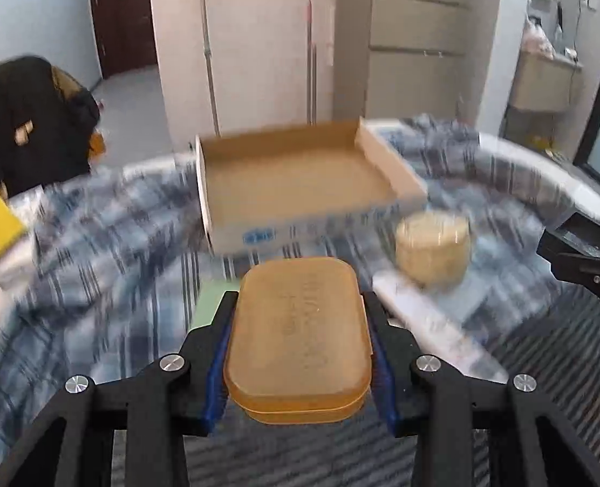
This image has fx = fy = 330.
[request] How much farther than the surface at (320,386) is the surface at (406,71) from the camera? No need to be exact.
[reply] approx. 4ft
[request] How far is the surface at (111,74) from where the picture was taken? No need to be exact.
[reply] approx. 11ft
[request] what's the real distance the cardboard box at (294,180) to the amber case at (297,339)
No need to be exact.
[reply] approx. 1ft
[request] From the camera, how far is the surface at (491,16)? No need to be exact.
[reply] approx. 4ft
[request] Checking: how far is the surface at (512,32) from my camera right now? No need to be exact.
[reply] approx. 4ft
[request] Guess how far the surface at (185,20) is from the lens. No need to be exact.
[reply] approx. 4ft
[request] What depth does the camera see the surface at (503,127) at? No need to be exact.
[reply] approx. 7ft
